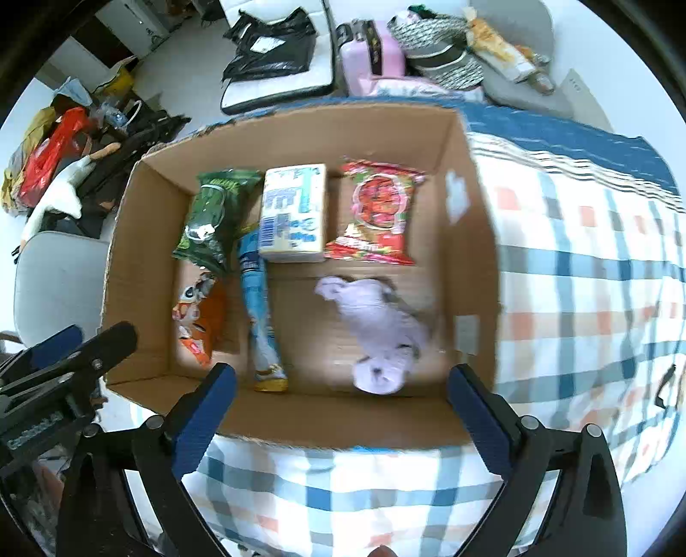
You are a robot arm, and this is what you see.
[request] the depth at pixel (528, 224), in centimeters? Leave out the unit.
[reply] 23.8
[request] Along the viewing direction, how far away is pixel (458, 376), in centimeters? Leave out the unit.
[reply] 9.9
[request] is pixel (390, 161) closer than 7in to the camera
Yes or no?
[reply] no
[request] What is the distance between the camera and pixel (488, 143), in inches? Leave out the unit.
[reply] 10.1
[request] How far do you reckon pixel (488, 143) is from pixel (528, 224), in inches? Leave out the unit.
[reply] 4.5
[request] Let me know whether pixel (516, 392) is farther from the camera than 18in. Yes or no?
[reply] no
